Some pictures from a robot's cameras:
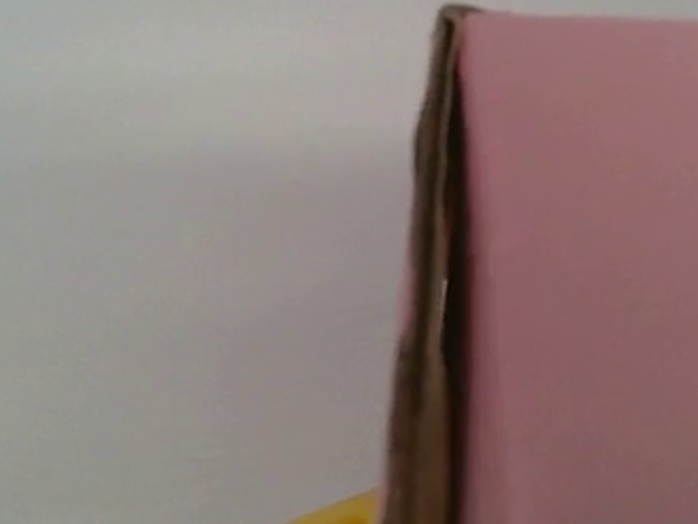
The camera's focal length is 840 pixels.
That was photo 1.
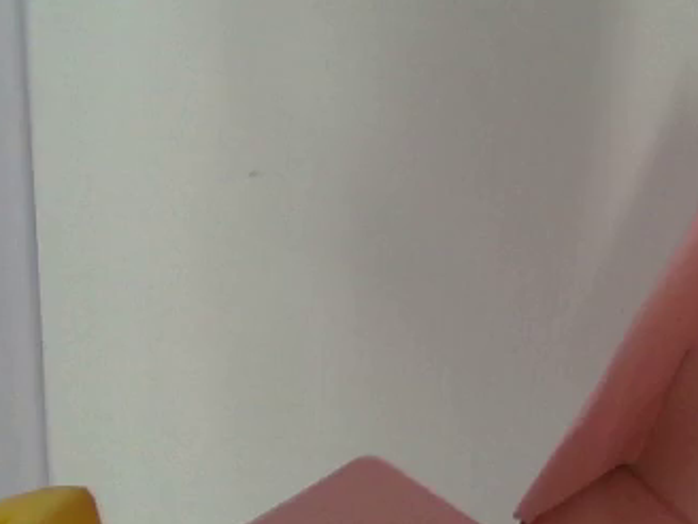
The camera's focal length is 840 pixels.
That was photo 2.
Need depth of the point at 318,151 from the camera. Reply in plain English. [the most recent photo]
The point at 318,151 has a depth from the camera of 26.3 cm.
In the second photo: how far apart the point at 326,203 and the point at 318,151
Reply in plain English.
Taking depth into account, the point at 326,203 and the point at 318,151 are 1.6 cm apart.
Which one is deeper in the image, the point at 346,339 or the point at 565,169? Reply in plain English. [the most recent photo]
For the point at 565,169 versus the point at 346,339, the deeper object is the point at 346,339.
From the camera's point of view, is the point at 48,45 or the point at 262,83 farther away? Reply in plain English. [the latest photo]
Seen from the camera, of the point at 262,83 and the point at 48,45 the further one is the point at 48,45.
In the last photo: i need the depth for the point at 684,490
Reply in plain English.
The picture puts the point at 684,490 at a depth of 19.1 cm.
